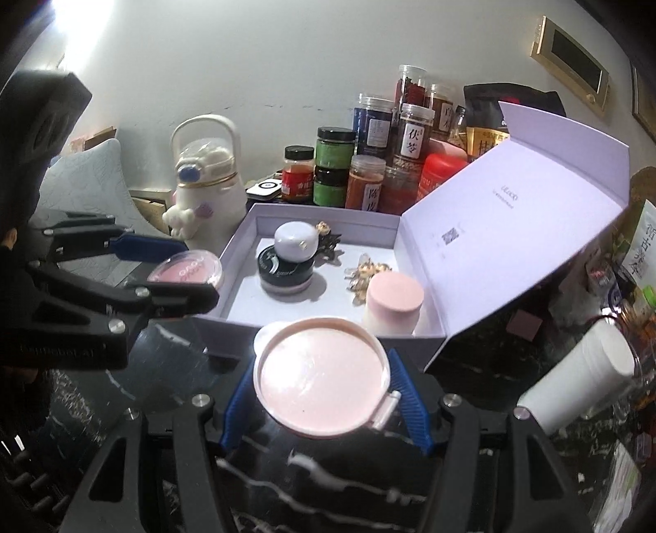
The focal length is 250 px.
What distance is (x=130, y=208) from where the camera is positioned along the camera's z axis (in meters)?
0.715

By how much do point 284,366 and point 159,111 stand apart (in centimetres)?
97.5

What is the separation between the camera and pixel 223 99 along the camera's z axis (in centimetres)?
55.7

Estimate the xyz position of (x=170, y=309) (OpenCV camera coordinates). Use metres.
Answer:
(-0.075, 0.019, 0.103)

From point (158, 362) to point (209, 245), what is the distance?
161mm

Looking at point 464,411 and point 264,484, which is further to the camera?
point 264,484

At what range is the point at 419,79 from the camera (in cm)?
37.9

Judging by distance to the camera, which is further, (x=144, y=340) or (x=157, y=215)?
(x=157, y=215)

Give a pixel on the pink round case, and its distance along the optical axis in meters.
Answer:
(322, 380), 0.098 meters

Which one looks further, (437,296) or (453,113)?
(453,113)

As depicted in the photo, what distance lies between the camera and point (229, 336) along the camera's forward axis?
0.665ft

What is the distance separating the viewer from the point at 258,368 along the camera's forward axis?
0.098 metres

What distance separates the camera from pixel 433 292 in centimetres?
23.6

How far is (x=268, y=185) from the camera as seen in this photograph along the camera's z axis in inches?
20.94

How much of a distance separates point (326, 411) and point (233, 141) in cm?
28.4

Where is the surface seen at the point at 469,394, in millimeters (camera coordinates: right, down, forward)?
(147, 129, 206)

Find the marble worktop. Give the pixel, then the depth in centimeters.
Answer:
[328, 485], 13.9 centimeters

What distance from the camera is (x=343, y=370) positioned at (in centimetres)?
10.2

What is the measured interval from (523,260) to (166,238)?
281mm
